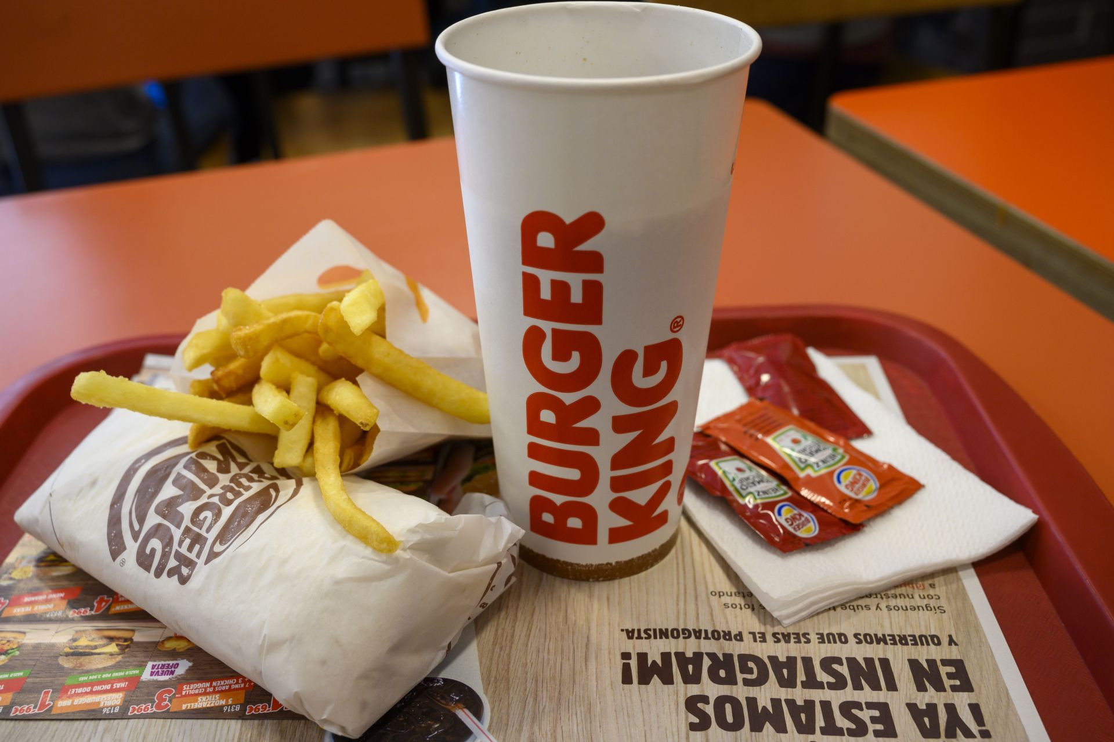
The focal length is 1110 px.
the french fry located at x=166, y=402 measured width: 9mm
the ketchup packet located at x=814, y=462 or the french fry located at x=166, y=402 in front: the french fry
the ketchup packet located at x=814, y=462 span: 81mm
